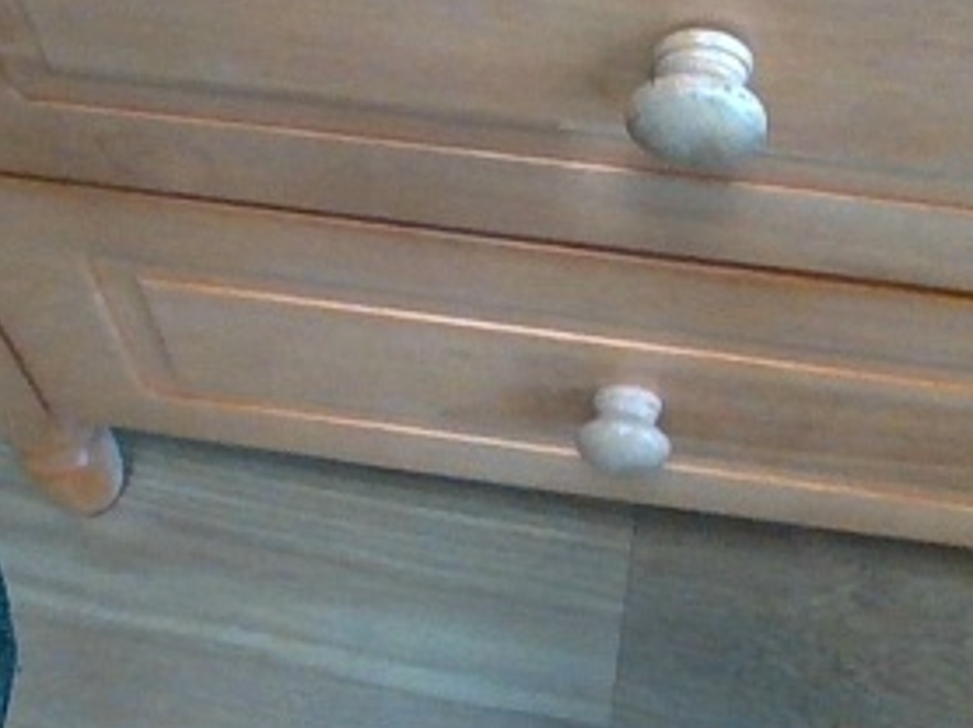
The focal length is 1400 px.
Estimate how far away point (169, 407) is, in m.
0.446
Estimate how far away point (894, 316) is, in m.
0.329
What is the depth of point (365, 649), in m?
0.537
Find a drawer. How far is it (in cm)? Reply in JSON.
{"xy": [400, 348], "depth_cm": 38.6}
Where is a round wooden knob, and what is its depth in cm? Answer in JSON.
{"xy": [698, 113], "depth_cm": 24.4}
